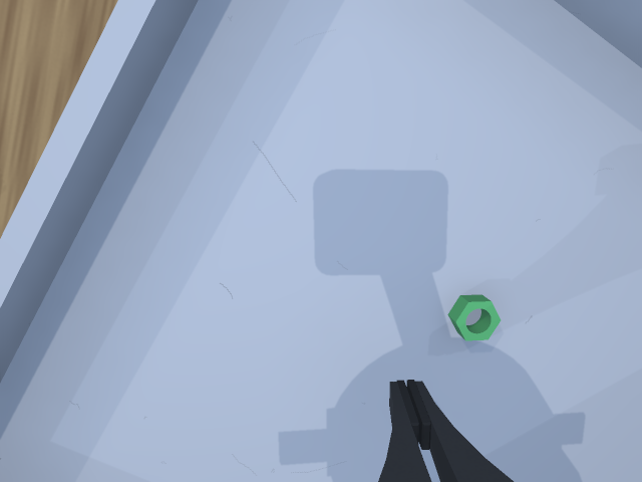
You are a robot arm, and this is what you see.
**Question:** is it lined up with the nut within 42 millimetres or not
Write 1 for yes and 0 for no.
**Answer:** 1

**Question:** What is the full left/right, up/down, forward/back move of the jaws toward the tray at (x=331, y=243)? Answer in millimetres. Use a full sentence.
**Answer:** To land the fingertips on the tray, translate the gripper 22 millimetres to the left, 43 millimetres up and 12 millimetres forward.

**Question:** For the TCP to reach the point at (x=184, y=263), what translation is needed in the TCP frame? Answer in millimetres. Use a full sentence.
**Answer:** The fingertips will meet the point at (x=184, y=263) after a gripper-frame move of 66 millimetres to the left, 38 millimetres up and 7 millimetres forward.

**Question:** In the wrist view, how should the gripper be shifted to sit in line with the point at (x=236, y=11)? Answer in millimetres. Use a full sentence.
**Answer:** Lining up the fingers on the point at (x=236, y=11) means moving them 48 millimetres to the left and 108 millimetres up.

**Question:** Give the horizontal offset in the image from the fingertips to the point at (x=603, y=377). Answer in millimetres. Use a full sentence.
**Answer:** The side-to-side move that centers the gripper on the point at (x=603, y=377) is 74 millimetres to the right.

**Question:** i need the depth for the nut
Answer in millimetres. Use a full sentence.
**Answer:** The z-distance from the camera to the nut is 149 millimetres.

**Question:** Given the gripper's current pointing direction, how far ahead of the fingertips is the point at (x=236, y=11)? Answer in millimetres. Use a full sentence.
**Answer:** Measured along the approach axis, the fingertips are short of the point at (x=236, y=11) by 12 millimetres.

